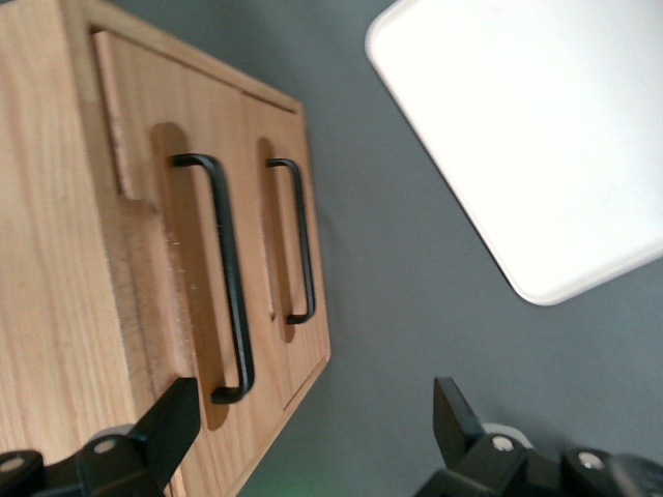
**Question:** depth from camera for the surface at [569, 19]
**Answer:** Around 41.3 centimeters.

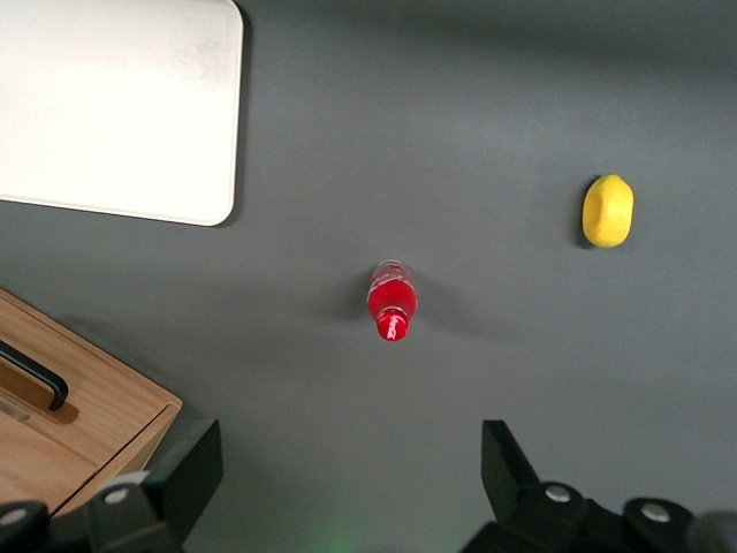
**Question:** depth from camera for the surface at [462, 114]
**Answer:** Around 53.4 centimeters.

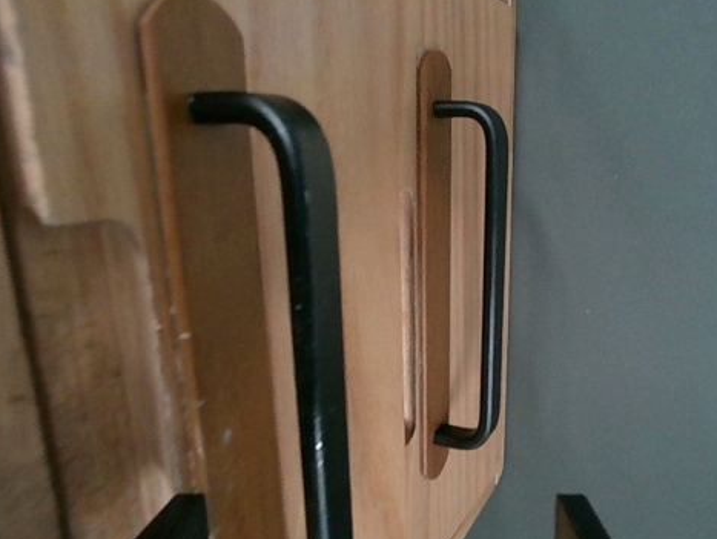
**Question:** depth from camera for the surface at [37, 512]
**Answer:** Around 12.3 centimeters.

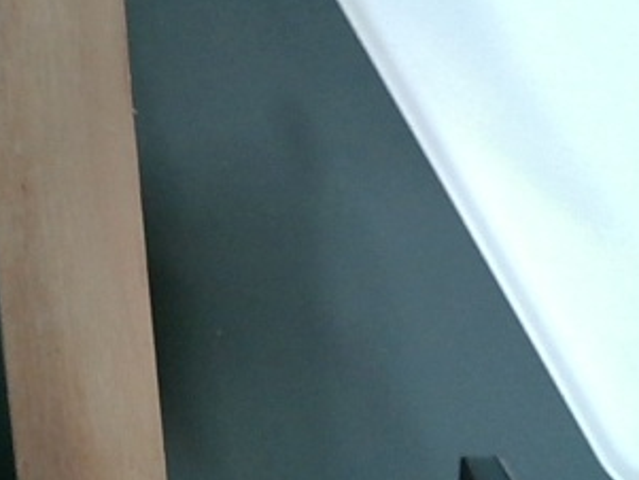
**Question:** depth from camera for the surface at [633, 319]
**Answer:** Around 35.3 centimeters.

